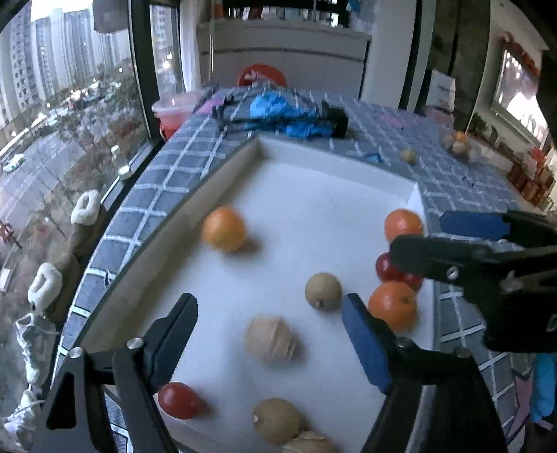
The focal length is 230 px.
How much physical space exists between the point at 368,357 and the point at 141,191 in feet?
0.84

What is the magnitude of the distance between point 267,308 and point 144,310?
90mm

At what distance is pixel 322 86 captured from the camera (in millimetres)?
1346

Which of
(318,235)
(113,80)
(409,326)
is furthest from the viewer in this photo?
(113,80)

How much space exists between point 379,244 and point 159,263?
189mm

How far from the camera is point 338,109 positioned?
1.155ft

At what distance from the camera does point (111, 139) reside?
0.84 metres

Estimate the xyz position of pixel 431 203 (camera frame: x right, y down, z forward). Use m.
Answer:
(0.206, -0.033, 0.252)

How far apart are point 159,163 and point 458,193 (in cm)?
45.1

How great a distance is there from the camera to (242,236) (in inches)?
6.55

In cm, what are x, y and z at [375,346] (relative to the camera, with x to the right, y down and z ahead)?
(3.6, 4.3, 6.9)

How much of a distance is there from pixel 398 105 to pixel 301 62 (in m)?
0.75

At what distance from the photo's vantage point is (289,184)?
0.800 feet

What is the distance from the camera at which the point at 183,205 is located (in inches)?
6.73

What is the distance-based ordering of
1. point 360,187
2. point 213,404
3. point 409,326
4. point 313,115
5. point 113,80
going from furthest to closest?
point 113,80
point 313,115
point 360,187
point 409,326
point 213,404

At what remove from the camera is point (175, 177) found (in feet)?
0.79

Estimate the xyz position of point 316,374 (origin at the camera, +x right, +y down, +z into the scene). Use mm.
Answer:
(25, 91, 118)

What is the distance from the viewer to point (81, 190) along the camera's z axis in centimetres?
71.3

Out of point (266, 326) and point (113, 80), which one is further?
point (113, 80)

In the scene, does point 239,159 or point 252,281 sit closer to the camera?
point 252,281

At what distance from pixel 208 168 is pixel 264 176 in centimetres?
6.9

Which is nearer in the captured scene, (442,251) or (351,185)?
(442,251)

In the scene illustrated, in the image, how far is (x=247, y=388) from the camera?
0.11 meters
